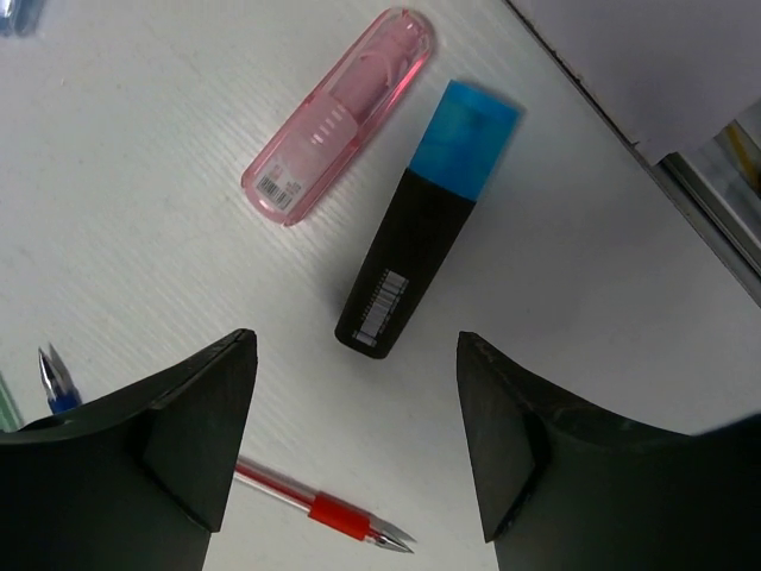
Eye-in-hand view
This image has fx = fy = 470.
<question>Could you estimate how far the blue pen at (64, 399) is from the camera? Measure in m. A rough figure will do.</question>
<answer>About 0.23 m.</answer>
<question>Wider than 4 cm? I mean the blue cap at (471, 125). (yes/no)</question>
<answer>No.</answer>
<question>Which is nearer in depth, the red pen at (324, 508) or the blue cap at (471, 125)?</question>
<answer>The blue cap.</answer>
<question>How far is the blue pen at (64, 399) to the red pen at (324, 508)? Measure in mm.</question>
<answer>About 138 mm.</answer>
